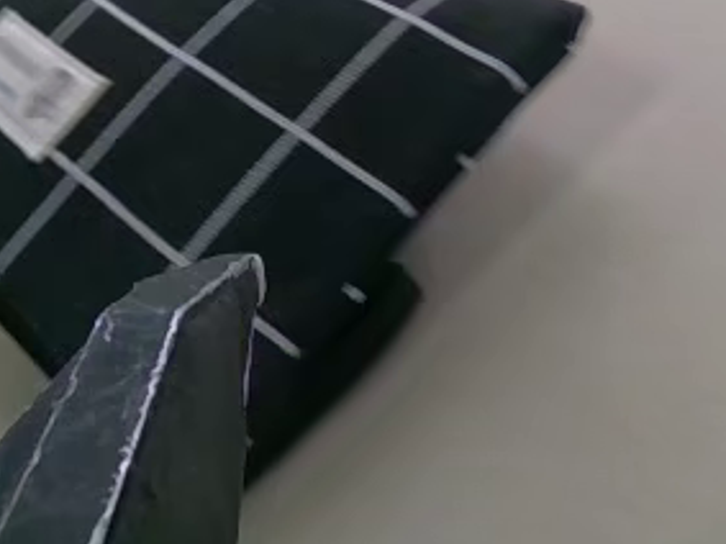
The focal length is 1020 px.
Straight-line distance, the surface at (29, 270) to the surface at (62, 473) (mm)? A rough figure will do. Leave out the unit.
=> 159
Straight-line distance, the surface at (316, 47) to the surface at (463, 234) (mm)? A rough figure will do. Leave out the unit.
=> 53
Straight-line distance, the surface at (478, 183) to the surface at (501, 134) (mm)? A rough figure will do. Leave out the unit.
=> 12
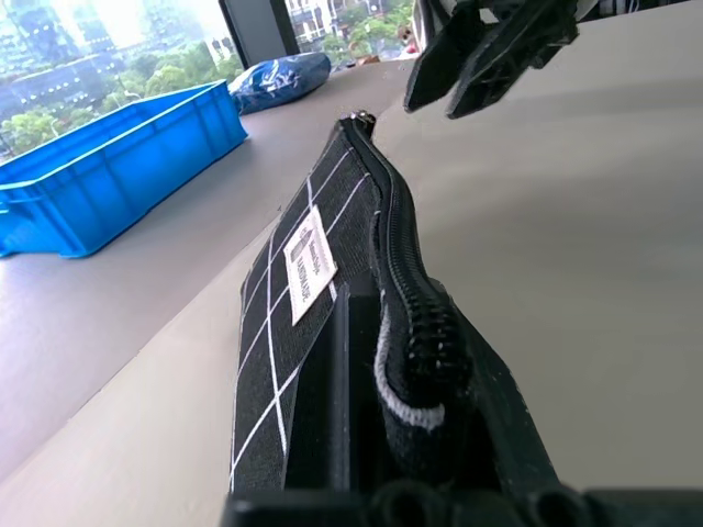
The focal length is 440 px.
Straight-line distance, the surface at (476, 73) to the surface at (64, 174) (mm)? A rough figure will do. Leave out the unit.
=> 382
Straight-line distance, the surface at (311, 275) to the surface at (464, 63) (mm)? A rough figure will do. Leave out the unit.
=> 167
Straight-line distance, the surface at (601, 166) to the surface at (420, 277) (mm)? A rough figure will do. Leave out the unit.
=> 232
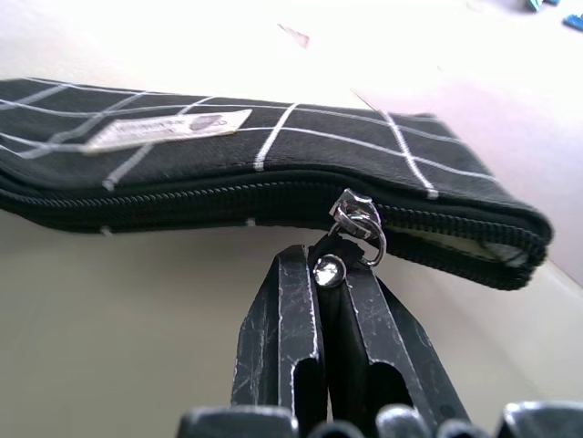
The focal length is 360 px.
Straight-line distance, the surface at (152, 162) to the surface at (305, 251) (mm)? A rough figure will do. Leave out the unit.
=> 54
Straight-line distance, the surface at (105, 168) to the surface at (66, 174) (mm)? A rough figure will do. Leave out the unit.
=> 12
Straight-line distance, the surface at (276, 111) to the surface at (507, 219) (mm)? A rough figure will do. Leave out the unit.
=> 81
